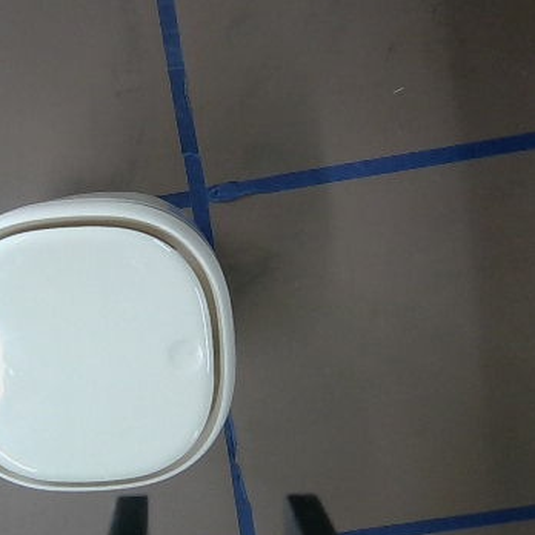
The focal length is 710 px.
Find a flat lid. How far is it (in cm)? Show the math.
Pixel: (85, 368)
Opposite edges: (67, 199), (103, 491)
Apparent size = √((103 - 67)² + (491 - 199)²) = 294 px
True size ≈ 13.2 cm
Distance = focal length × true size / apparent size = 710 × 13.2 / 294 = 31.9 cm
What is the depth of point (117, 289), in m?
0.301
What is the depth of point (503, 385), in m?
0.448
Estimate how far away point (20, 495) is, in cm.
47.1
